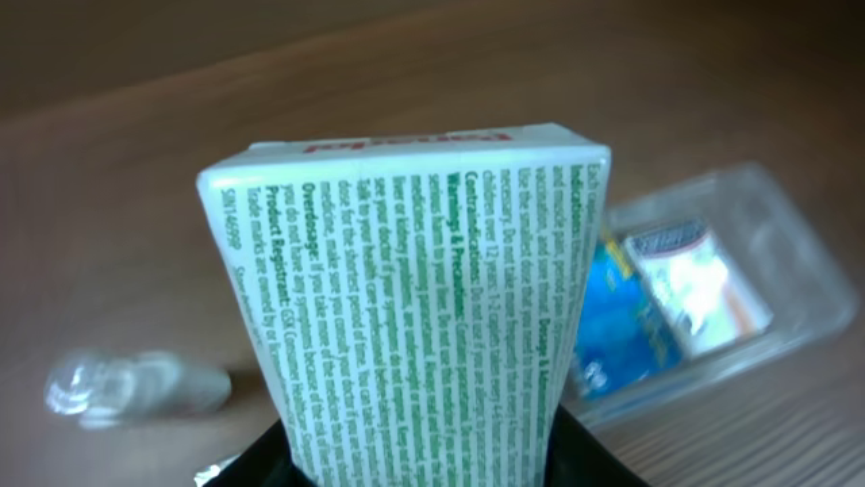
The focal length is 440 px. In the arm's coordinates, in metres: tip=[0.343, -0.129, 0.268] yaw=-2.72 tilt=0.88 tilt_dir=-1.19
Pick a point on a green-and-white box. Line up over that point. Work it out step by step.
Green-and-white box: at (407, 242)
Spot straight below the gripper: (428, 399)
Gap right in the picture ~ -0.006 m
Gap up in the picture ~ 0.015 m
Picture right, in the arm's axes = (cos(yaw), sin(yaw)) = (cos(-2.72), sin(-2.72)) = (-0.912, -0.409)
Picture up, in the arm's axes = (-sin(yaw), cos(yaw)) = (0.409, -0.912)
Move = gap right * picture right + gap up * picture up = -0.006 * (-0.912, -0.409) + 0.015 * (0.409, -0.912) = (0.012, -0.011) m
Goal = tip + move = (0.343, -0.129) + (0.012, -0.011) = (0.355, -0.140) m
Distance to move = sqrt(0.012**2 + (-0.011)**2) = 0.016 m
Already lined up (within 0.02 m)? 0.016 < 0.02, so yes
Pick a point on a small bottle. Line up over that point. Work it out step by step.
Small bottle: at (106, 390)
Spot straight below the gripper: (428, 399)
Gap right in the picture ~ -0.171 m
Gap up in the picture ~ 0.015 m
Picture right, in the arm's axes = (cos(yaw), sin(yaw)) = (cos(-2.72), sin(-2.72)) = (-0.912, -0.409)
Picture up, in the arm's axes = (-sin(yaw), cos(yaw)) = (0.409, -0.912)
Move = gap right * picture right + gap up * picture up = -0.171 * (-0.912, -0.409) + 0.015 * (0.409, -0.912) = (0.162, 0.056) m
Goal = tip + move = (0.343, -0.129) + (0.162, 0.056) = (0.505, -0.073) m
Distance to move = sqrt(0.162**2 + 0.056**2) = 0.171 m
Already lined up (within 0.02 m)? 0.171 >= 0.02, so no
